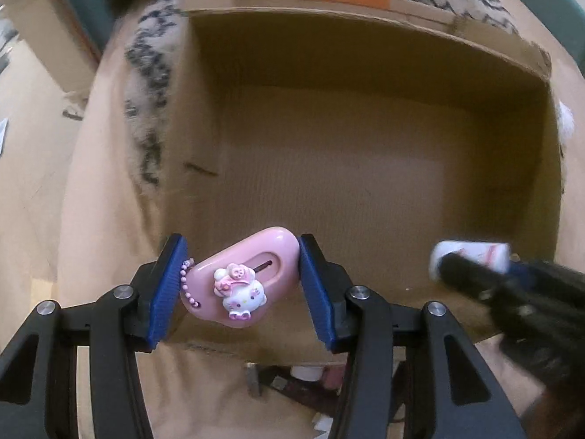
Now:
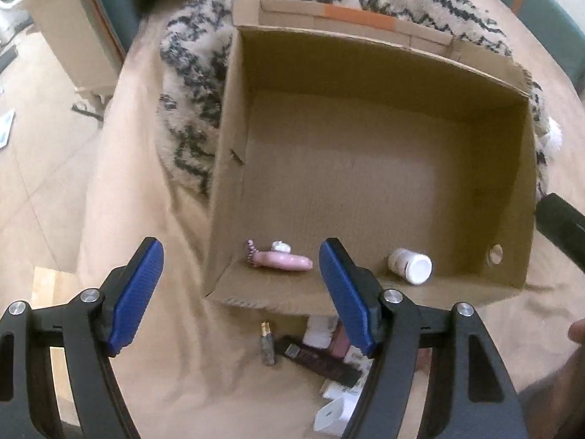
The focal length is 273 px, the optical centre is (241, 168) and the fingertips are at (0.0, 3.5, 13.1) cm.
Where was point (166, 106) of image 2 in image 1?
[127, 112]
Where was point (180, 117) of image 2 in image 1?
[141, 124]
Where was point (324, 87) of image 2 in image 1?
[307, 79]
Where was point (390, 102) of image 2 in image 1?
[387, 91]
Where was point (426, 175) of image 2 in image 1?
[433, 174]
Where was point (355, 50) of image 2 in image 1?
[338, 30]
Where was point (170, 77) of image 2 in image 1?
[134, 79]
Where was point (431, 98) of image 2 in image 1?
[436, 86]
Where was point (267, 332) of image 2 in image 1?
[251, 364]
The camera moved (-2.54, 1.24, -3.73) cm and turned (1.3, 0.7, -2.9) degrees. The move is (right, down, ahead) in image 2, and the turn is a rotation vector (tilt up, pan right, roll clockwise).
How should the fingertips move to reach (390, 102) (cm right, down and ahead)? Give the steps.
In image 1: (387, 91)
Lens distortion: too large to triangulate
Depth by eye ≈ 24.6 cm
Right of the camera ≈ 15.4 cm
Down from the camera ≈ -6.9 cm
From the fingertips = (right, down, depth) - fingertips = (15.4, -6.9, 24.6) - (0.0, 3.5, 13.1) = (15.4, -10.4, 11.5) cm
Is that point where the fingertips would close? no
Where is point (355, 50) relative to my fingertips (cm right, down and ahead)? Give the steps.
In image 1: (338, 30)
Lens distortion: too large to triangulate
Depth by eye ≈ 17.4 cm
Right of the camera ≈ 8.4 cm
Down from the camera ≈ -8.7 cm
From the fingertips = (right, down, depth) - fingertips = (8.4, -8.7, 17.4) - (0.0, 3.5, 13.1) = (8.4, -12.2, 4.3) cm
Is that point where the fingertips would close? no
